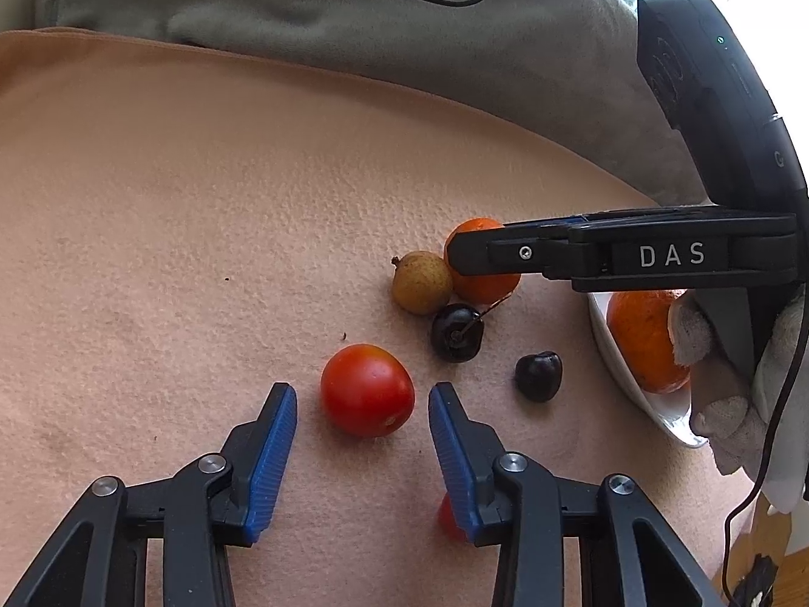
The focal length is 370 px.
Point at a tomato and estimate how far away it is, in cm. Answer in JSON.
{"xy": [367, 389], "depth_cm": 11.2}
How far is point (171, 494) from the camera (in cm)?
6.1
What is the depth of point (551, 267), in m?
0.118
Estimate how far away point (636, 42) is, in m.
0.208
